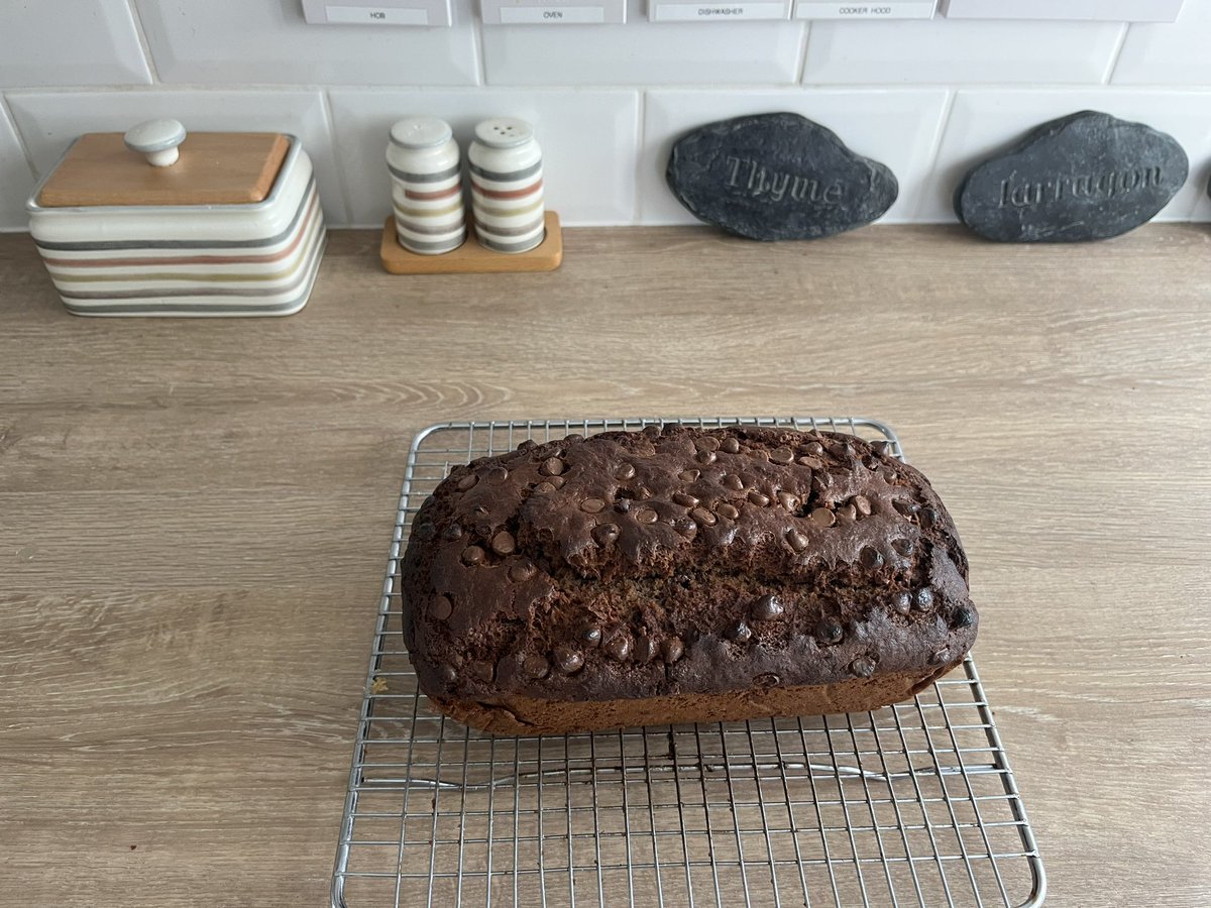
Query: how far apart the slate herb marker at (1073, 183) and the wooden butter dish lid at (162, 168)
Options: 266 millimeters | 558 millimeters
Result: 558 millimeters
Query: Of the two, the spot at pixel (406, 742) and the spot at pixel (845, 126), which one is farther back?
Options: the spot at pixel (845, 126) | the spot at pixel (406, 742)
Result: the spot at pixel (845, 126)
Query: Now find how far the spot at pixel (845, 126) is from the chocolate loaf cake at (682, 580).
Options: 1492 millimeters | 374 millimeters | 747 millimeters | 187 millimeters
Result: 374 millimeters
Query: What's the depth to the salt shaker at (426, 186)?
Options: 703 millimeters | 355 millimeters | 180 millimeters | 1390 millimeters
Result: 703 millimeters
Query: Range to the slate herb marker at (1073, 183)?
Options: 752 millimeters | 159 millimeters | 346 millimeters
Result: 752 millimeters
Query: Taking the chocolate loaf cake at (682, 580) as the reference, how far behind it is the spot at pixel (666, 375) in depth?
Options: 67 millimeters | 93 millimeters | 184 millimeters | 131 millimeters
Result: 184 millimeters
Query: For this image, determine the depth of the wooden butter dish lid.
Options: 1310 millimeters | 673 millimeters | 2547 millimeters | 4954 millimeters
Result: 673 millimeters
